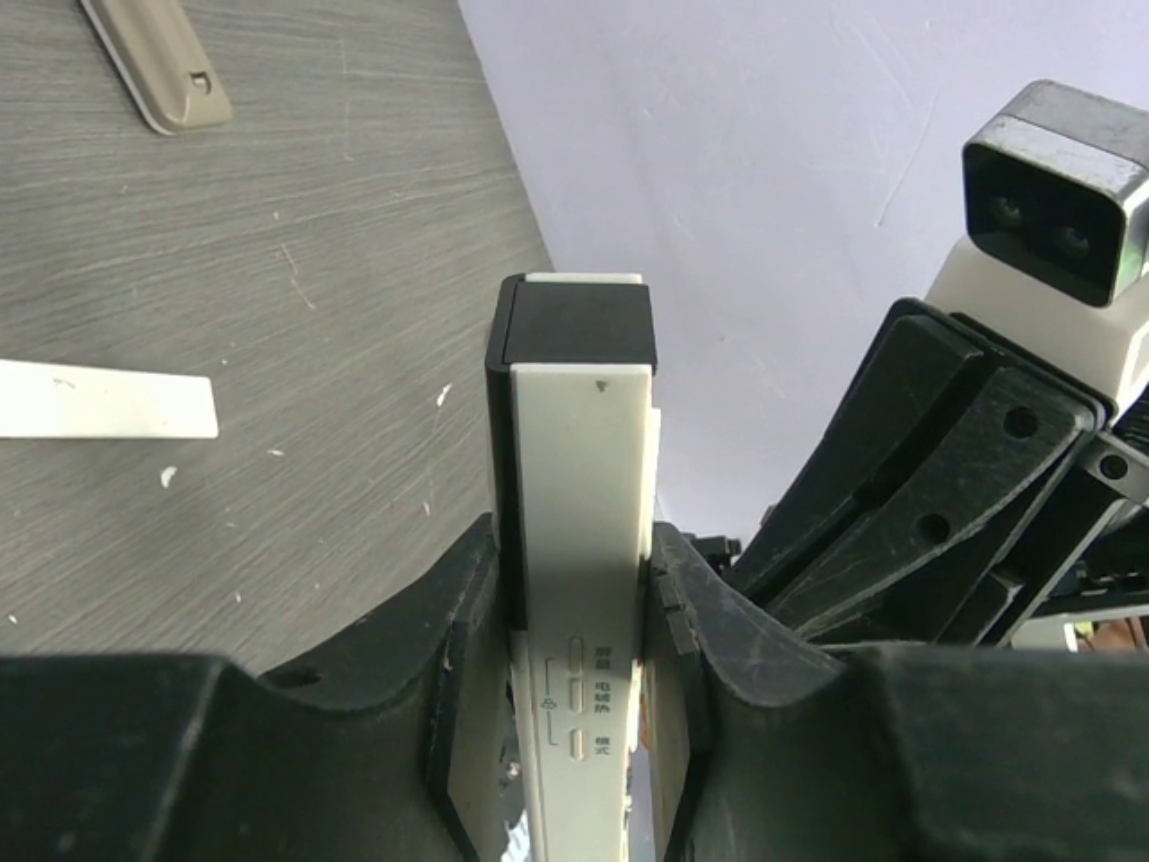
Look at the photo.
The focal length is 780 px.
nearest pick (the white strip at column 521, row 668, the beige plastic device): The white strip
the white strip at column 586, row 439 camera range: 0.105 m
